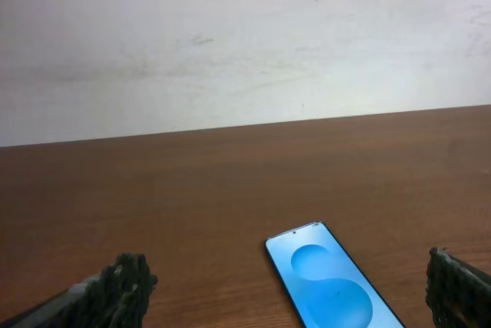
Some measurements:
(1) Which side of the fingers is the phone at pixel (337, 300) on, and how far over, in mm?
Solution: Right 43 millimeters
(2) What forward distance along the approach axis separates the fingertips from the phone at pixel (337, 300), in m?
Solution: 0.114 meters
